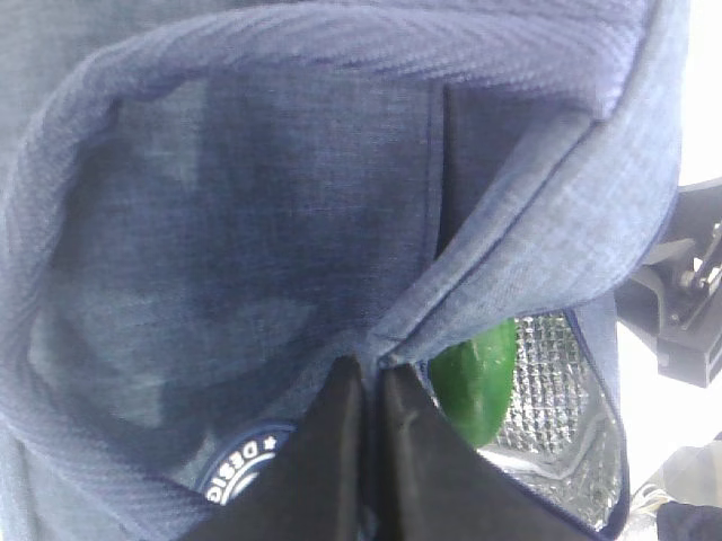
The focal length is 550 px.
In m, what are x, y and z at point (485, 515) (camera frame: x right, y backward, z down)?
(0.014, -0.065, 0.031)

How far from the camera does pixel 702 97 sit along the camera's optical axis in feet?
1.520

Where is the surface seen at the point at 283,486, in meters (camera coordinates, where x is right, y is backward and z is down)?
(-0.010, -0.072, 0.030)

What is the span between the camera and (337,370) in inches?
4.26

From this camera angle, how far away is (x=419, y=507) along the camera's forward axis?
0.067 metres

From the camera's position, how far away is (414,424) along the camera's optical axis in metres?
0.089

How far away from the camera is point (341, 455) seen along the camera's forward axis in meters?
0.080

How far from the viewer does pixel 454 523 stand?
64 mm

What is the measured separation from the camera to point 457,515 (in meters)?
0.065

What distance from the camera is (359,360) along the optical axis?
0.365 feet

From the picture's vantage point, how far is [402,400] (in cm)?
9.7

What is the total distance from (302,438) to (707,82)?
51.4cm

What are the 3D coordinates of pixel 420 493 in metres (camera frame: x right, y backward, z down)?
(0.007, -0.071, 0.031)

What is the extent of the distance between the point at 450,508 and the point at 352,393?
35 millimetres
